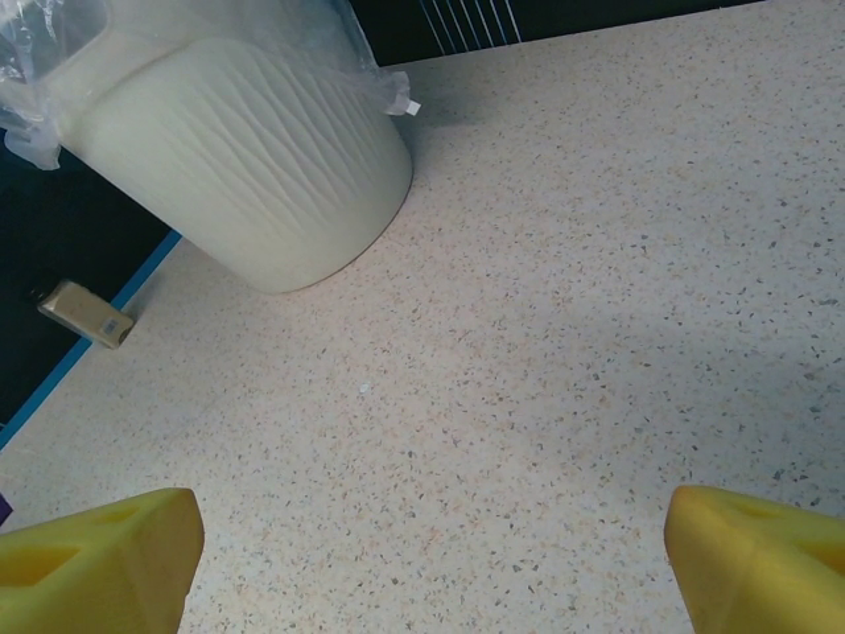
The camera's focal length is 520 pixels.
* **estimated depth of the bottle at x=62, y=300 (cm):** 55.6
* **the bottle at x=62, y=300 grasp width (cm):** 4.6
